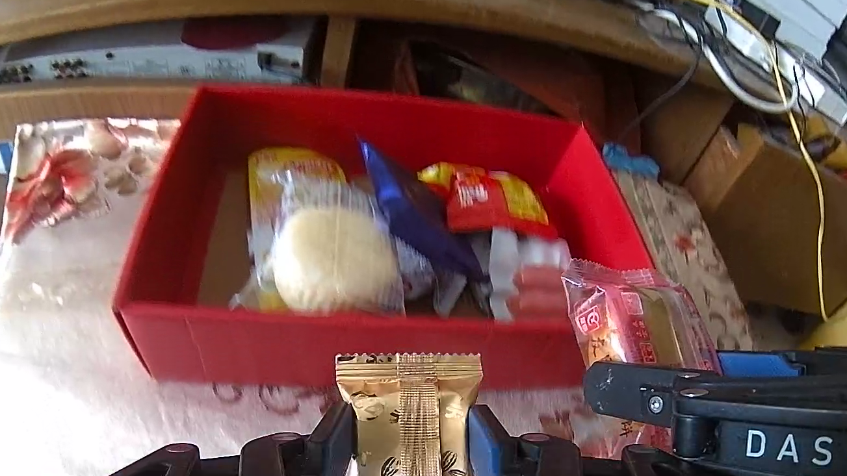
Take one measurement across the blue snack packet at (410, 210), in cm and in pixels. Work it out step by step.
Real size ≈ 9.3 cm
Edges: (364, 163), (478, 281)
Size in the image = √((478 - 364)² + (281 - 163)²) = 164 px
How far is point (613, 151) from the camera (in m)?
0.448
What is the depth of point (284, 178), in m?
0.229
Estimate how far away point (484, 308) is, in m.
0.290
